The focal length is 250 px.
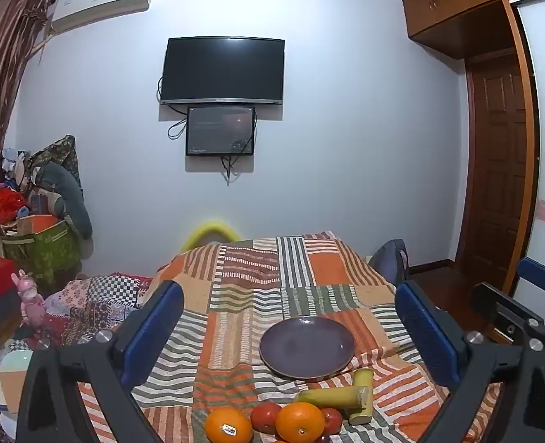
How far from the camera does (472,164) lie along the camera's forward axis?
1670 mm

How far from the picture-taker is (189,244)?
151.5 centimetres

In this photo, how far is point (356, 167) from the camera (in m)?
1.63

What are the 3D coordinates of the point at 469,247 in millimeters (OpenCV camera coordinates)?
(1754, 261, 1765)

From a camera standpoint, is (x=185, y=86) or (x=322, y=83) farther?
(x=322, y=83)

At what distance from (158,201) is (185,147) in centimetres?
37.3

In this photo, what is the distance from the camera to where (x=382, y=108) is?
1.56 m

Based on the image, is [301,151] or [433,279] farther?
[433,279]

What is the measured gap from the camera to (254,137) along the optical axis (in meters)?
1.47

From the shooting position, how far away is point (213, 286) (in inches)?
26.51

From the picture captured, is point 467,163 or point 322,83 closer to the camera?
point 322,83

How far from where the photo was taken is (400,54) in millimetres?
1471

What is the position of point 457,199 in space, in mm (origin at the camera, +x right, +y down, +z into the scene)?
(1702, -183, 1892)

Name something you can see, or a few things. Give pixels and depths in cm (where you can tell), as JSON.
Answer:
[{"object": "sticker", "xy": [228, 427]}, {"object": "empty purple plate", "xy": [307, 347], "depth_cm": 48.0}, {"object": "TV", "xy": [223, 71], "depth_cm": 127.1}, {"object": "patchwork-covered table", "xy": [248, 282], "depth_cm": 71.9}, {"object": "wooden door", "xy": [496, 175], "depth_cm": 142.6}]

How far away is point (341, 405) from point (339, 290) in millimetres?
434

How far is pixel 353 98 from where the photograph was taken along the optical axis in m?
1.51

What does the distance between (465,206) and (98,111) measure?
2.97m

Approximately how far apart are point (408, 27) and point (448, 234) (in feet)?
6.24
